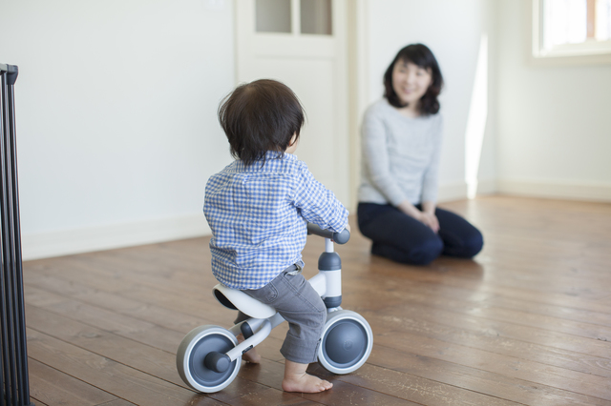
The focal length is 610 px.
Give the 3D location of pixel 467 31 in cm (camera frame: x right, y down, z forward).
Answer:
(115, -122, 434)

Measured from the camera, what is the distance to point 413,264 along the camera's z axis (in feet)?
7.98

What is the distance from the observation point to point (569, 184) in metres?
4.21

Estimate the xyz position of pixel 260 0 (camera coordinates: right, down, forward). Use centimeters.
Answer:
(-25, -114, 343)

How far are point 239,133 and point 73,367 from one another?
71 cm

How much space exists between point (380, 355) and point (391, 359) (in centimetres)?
4

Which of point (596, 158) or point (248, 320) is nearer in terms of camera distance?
point (248, 320)

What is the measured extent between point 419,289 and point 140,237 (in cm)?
154

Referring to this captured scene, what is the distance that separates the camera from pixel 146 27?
2963mm

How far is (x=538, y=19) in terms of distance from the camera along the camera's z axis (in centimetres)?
429

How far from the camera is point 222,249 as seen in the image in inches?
48.8

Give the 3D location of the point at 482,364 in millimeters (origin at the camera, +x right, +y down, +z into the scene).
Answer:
(407, 372, 1404)

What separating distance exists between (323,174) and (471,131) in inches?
53.5

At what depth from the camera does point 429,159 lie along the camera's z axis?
2.67m

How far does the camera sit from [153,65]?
300 centimetres

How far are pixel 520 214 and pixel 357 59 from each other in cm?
135

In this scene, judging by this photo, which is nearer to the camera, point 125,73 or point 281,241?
point 281,241

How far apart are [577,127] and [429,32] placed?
1199 millimetres

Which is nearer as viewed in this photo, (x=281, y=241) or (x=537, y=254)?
(x=281, y=241)

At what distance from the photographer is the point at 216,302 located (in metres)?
1.96

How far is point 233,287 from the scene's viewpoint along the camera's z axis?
1233 millimetres

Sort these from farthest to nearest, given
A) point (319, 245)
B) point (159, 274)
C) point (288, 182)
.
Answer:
point (319, 245) > point (159, 274) > point (288, 182)

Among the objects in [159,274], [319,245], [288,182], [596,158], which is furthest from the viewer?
[596,158]
